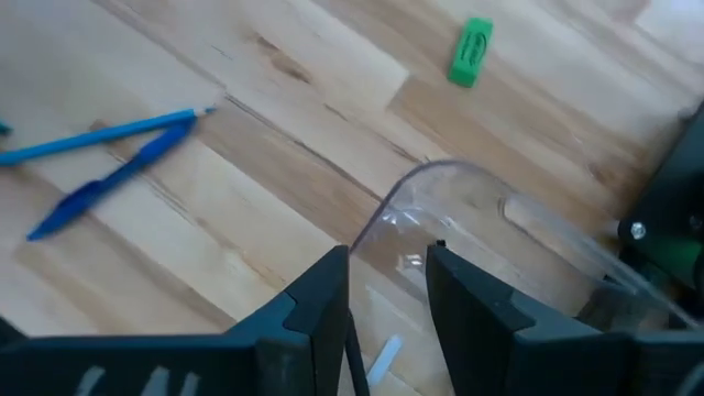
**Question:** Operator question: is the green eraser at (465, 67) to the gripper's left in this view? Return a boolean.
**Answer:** false

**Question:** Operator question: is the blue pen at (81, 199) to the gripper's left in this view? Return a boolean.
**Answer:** true

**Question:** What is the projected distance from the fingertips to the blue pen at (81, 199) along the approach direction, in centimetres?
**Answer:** In the pointing direction, the distance still to close between the jaws and the blue pen at (81, 199) is 13.7cm.

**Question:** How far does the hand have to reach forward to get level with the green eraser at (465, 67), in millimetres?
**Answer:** Projected onto the approach axis, the distance from the fingertips to the green eraser at (465, 67) comes to 179mm.

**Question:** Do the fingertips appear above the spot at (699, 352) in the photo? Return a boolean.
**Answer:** True.

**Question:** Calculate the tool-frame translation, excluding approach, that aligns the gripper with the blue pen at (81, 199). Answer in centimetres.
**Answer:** The in-plane displacement from the gripper axis to the blue pen at (81, 199) amounts to 20.6cm left and 3.2cm down.

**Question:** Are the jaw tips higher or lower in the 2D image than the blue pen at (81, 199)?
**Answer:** The jaw tips are lower in the 2D image.

